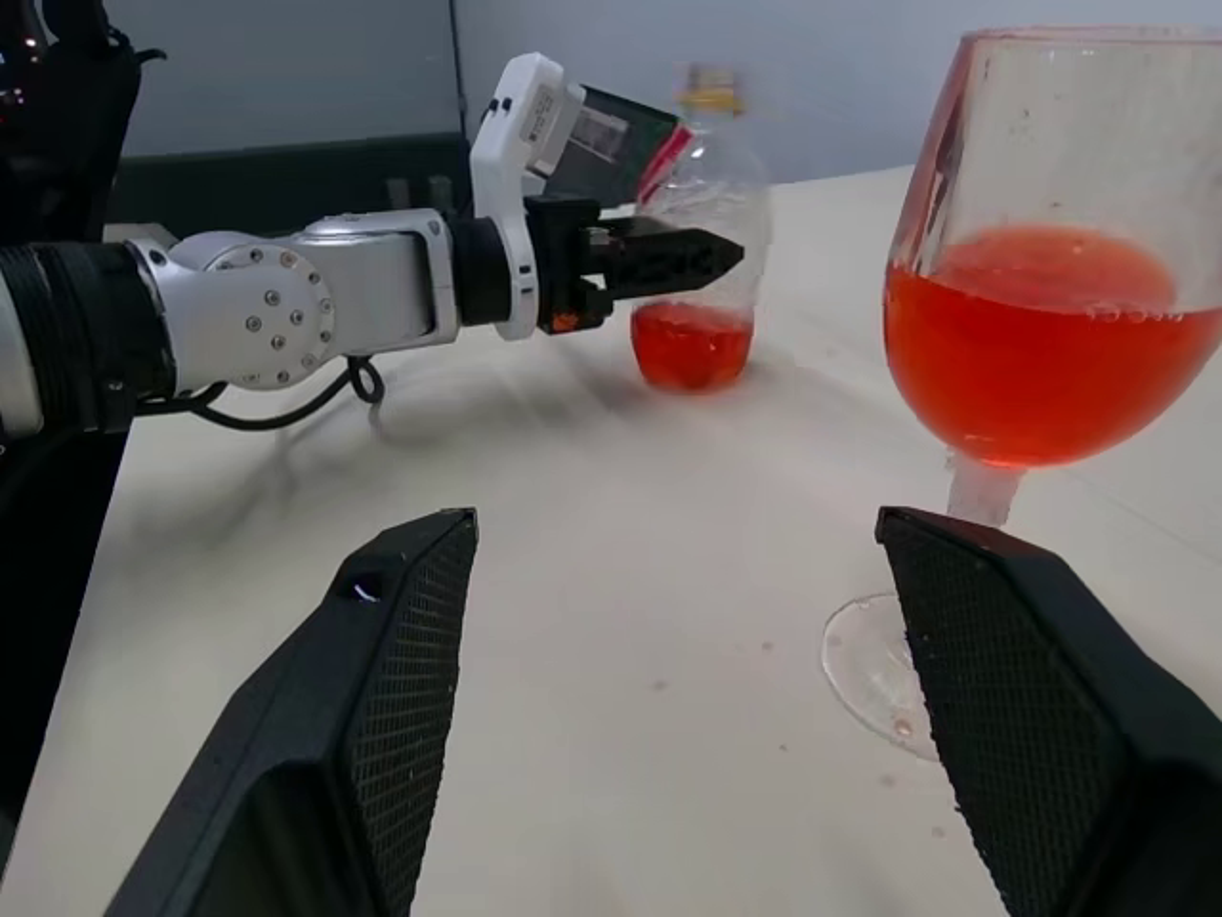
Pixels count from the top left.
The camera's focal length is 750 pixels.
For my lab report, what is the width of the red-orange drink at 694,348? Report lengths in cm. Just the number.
6.2
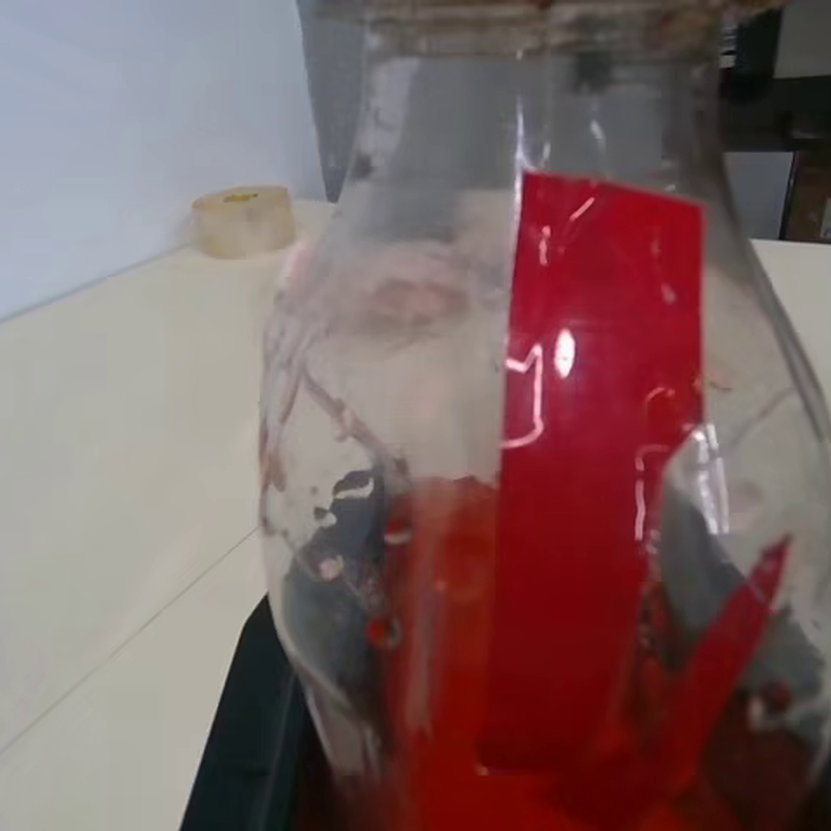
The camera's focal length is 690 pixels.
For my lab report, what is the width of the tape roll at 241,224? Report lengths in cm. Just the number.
9.8
